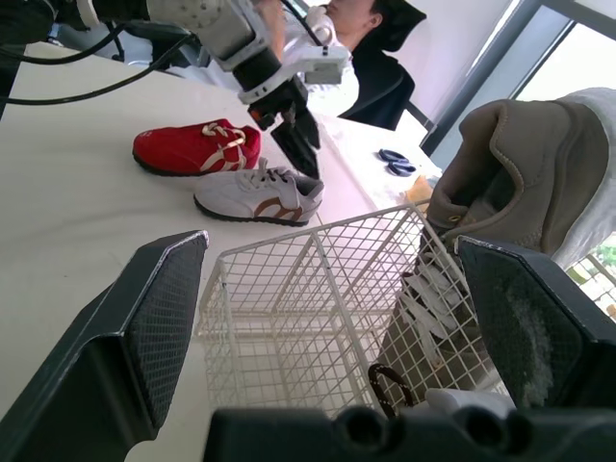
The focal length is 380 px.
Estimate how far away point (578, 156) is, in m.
0.204
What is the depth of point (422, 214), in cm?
27.8
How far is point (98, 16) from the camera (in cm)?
30.8
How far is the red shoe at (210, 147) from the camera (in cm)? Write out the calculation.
Real size ≈ 16.4 cm
Edges: (134, 158), (260, 140)
Size in the image = √((260 - 134)² + (158 - 140)²) = 127 px
Depth = focal length · real size / size in the image = 380 · 16.4 / 127 = 49.1 cm
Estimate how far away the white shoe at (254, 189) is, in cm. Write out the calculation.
Real size ≈ 15.5 cm
Edges: (197, 185), (322, 195)
Size in the image = √((322 - 197)² + (195 - 185)²) = 125 px
Depth = focal length · real size / size in the image = 380 · 15.5 / 125 = 47.1 cm
